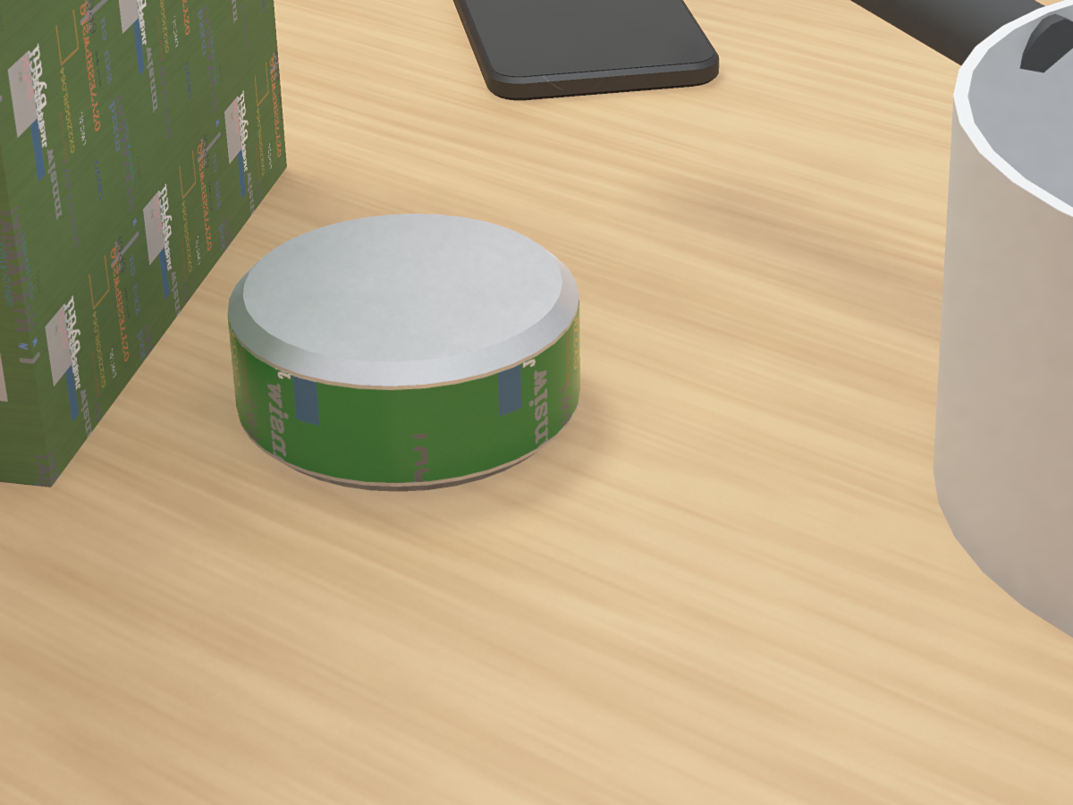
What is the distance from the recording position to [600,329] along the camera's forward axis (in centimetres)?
59.3

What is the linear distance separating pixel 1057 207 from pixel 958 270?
1.95 inches

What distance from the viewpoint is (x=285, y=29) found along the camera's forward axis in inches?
30.90

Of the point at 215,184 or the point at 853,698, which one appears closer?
the point at 853,698

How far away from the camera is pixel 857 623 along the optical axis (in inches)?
18.86

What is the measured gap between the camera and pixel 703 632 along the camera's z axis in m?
0.477

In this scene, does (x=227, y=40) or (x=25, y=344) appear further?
(x=227, y=40)

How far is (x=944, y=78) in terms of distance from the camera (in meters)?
0.737

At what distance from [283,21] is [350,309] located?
28.7cm

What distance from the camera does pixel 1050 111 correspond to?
539mm

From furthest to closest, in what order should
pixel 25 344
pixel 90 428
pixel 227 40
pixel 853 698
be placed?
pixel 227 40, pixel 90 428, pixel 25 344, pixel 853 698

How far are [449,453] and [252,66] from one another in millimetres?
176

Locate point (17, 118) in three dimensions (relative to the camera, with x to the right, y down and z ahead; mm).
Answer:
(-114, -62, 492)

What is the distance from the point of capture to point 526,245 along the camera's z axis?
1.832 ft

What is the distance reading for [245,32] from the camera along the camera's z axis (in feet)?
2.081

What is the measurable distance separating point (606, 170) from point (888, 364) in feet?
0.456

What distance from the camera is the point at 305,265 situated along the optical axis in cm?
55.1

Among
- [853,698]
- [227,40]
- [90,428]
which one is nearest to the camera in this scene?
[853,698]

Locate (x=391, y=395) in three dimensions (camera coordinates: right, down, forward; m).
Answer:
(-0.033, -0.002, 0.509)

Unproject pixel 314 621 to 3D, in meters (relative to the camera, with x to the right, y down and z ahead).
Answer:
(-0.048, 0.047, 0.483)

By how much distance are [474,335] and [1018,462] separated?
0.420 feet

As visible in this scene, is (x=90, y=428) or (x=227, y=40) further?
(x=227, y=40)
